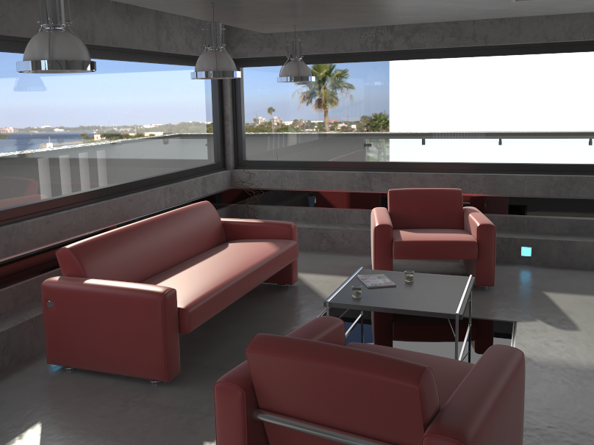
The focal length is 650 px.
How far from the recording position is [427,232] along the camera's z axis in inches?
266

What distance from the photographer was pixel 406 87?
8.05 meters

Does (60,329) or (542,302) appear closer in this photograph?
(60,329)

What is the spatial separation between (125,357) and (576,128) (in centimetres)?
568

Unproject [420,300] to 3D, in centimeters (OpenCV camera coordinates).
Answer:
(90, 57, 482)

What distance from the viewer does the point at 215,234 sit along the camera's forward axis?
259 inches

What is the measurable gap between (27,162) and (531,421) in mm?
4327

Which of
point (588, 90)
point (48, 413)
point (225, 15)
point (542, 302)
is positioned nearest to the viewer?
point (48, 413)

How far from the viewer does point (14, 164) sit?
5.33m

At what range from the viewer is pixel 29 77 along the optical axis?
17.8 ft

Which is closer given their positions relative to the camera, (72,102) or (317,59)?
(72,102)

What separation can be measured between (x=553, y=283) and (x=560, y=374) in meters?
2.29

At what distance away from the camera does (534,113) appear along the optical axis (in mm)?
7612

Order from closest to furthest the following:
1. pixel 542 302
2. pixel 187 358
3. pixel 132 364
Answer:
pixel 132 364 → pixel 187 358 → pixel 542 302

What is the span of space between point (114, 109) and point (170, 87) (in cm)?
114

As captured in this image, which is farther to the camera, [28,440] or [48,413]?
[48,413]

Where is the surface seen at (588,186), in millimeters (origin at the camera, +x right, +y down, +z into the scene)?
(3272, -403, 7392)

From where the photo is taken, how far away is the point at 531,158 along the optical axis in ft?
25.3

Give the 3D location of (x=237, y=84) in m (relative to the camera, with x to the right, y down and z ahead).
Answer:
(-0.80, -1.87, 8.75)

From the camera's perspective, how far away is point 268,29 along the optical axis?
678 cm

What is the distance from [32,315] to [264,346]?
9.58ft

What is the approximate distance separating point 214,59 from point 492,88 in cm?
415

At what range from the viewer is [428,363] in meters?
3.46
